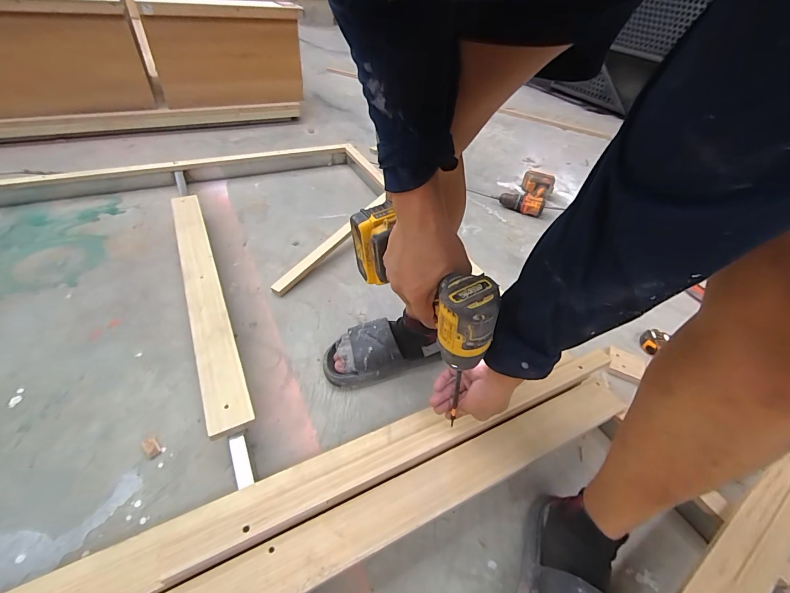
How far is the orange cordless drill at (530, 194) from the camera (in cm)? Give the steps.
Edges: (537, 171), (516, 212)
Physical size ≈ 16.5 cm
Size in the image = √((537 - 516)² + (212 - 171)²) = 46 px
Focal length ≈ 360 px
Depth = focal length × physical size / size in the image = 360 × 16.5 / 46 = 129.1 cm
